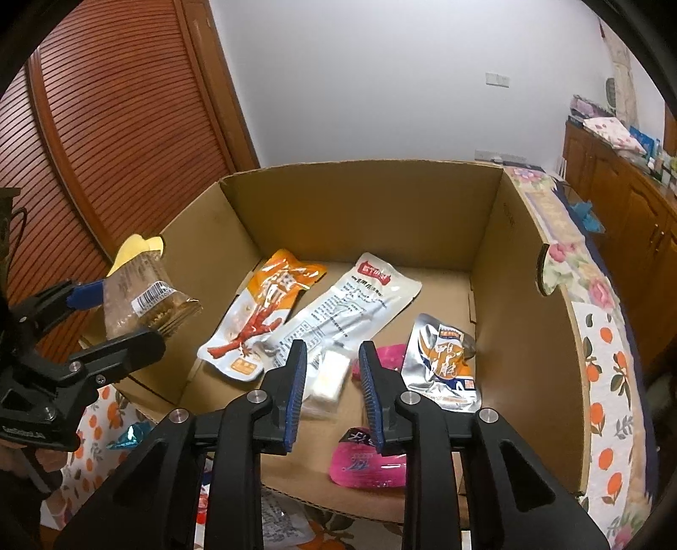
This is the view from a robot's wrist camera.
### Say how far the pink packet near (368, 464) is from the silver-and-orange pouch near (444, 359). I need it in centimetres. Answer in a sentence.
The real-world distance between the pink packet near (368, 464) and the silver-and-orange pouch near (444, 359) is approximately 9.3 cm.

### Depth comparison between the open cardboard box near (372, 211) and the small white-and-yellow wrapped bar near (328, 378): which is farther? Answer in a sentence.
Comparing the open cardboard box near (372, 211) with the small white-and-yellow wrapped bar near (328, 378), the object at greater depth is the open cardboard box.

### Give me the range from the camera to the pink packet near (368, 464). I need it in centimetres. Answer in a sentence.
The pink packet near (368, 464) lies at roughly 12.9 cm from the camera.

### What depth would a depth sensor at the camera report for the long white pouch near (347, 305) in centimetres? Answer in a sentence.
The long white pouch near (347, 305) lies at roughly 24.0 cm from the camera.

